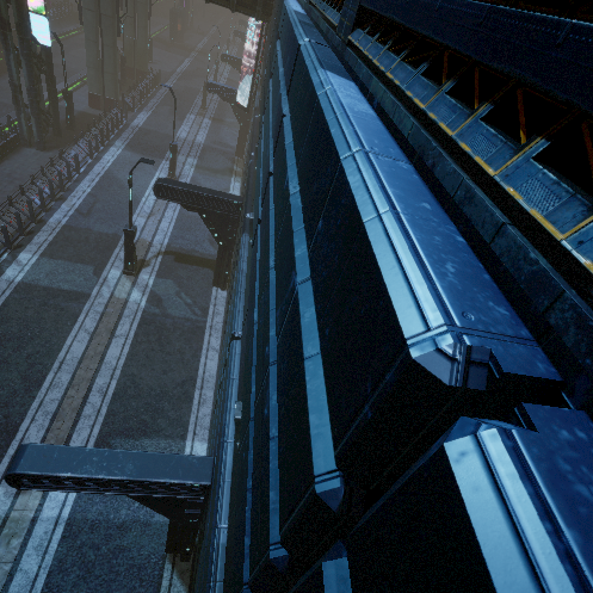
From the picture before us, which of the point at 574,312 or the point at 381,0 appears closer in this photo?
the point at 574,312

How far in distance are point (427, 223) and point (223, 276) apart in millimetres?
17794

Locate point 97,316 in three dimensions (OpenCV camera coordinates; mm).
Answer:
(-8320, 901, 16151)

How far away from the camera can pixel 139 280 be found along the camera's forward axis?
60.7 ft

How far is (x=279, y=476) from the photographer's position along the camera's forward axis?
2355 millimetres

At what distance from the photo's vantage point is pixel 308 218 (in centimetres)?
292

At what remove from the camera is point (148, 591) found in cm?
953

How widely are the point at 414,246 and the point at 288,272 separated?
194cm

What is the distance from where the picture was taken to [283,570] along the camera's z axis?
2.20m

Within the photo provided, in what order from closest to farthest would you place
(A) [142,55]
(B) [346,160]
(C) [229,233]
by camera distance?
(B) [346,160] < (C) [229,233] < (A) [142,55]

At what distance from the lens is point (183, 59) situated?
177 ft

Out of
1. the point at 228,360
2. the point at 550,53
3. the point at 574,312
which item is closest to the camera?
the point at 574,312

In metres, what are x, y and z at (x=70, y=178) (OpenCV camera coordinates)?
(-13.10, -6.78, 23.10)

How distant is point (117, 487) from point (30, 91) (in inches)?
981

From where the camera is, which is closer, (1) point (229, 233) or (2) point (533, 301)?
(2) point (533, 301)

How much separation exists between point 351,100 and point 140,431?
41.8 ft

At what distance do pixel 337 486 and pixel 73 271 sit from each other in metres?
19.3

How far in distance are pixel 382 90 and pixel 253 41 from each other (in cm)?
6052

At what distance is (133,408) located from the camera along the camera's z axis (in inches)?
526

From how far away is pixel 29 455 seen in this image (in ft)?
22.5

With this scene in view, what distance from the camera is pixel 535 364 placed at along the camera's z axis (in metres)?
1.10

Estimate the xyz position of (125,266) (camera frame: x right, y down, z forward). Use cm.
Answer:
(-798, -134, 1825)

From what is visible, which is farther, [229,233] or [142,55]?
[142,55]
